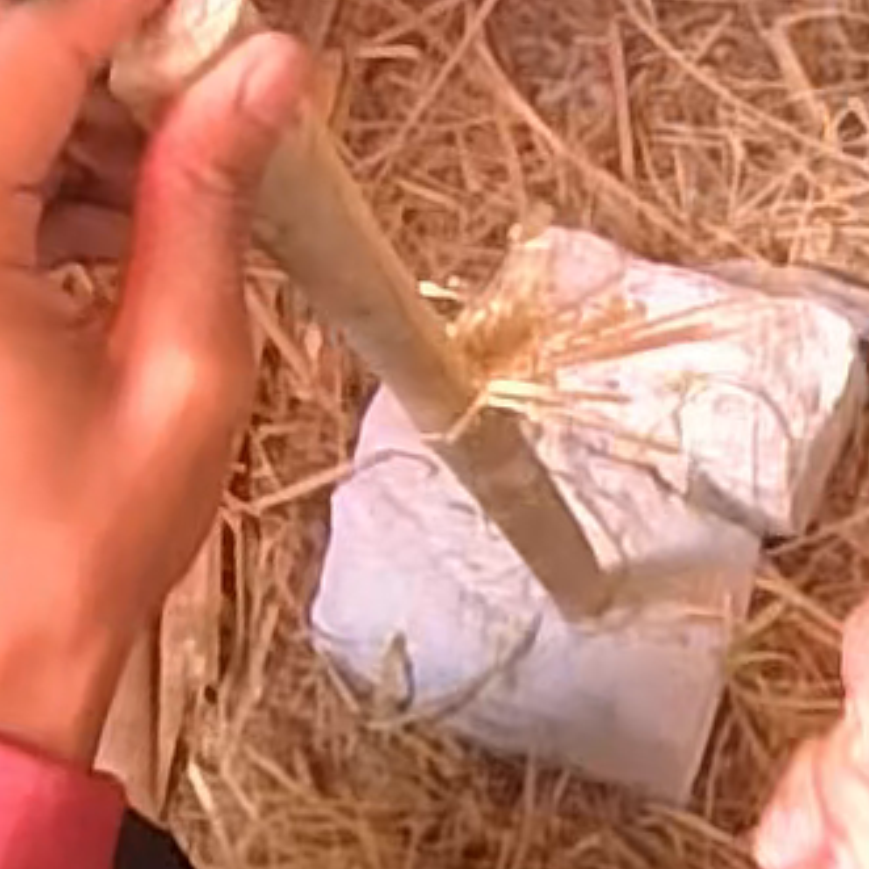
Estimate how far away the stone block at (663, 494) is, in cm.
80.3
